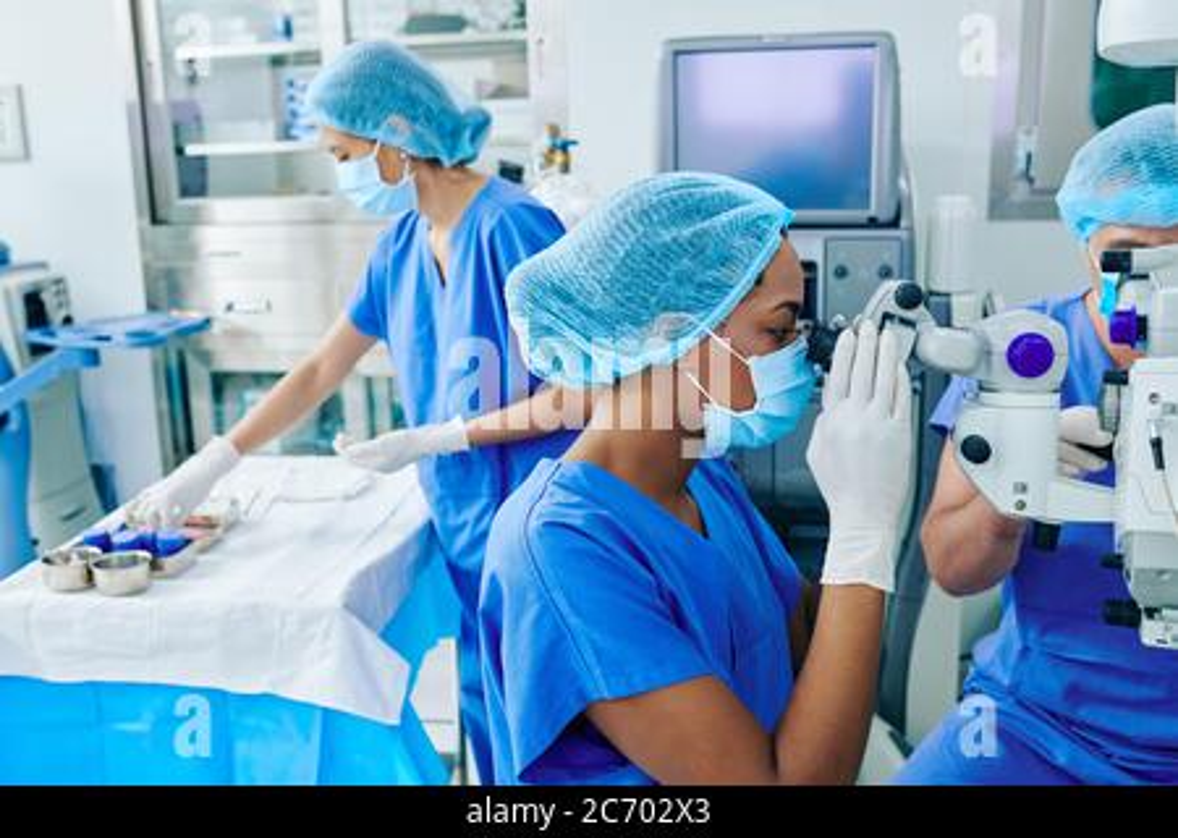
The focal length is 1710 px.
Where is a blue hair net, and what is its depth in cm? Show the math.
Location: (642, 278)
Endpoints: (524, 349), (773, 200)
Size in pixels = √((773 - 524)² + (349 - 200)²) = 290 px
Real size ≈ 28.4 cm
Depth = focal length · real size / size in pixels = 1710 · 28.4 / 290 = 167.5 cm
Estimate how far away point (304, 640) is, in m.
2.111
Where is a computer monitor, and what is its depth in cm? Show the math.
Location: (791, 121)
Endpoints: (666, 79), (899, 155)
Size in pixels = √((899 - 666)² + (155 - 79)²) = 245 px
Real size ≈ 40.4 cm
Depth = focal length · real size / size in pixels = 1710 · 40.4 / 245 = 282.0 cm
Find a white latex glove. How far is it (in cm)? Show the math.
Location: (865, 456)
Endpoints: (859, 582), (867, 323)
Size in pixels = √((867 - 859)² + (582 - 323)²) = 259 px
Real size ≈ 24.6 cm
Depth = focal length · real size / size in pixels = 1710 · 24.6 / 259 = 162.4 cm
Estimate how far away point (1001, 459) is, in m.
1.534
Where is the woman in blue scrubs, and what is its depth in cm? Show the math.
Location: (420, 320)
Endpoints: (399, 48), (482, 776)
Size in pixels = √((482 - 399)² + (776 - 48)²) = 733 px
Real size ≈ 105.3 cm
Depth = focal length · real size / size in pixels = 1710 · 105.3 / 733 = 245.7 cm
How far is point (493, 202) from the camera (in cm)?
241.8
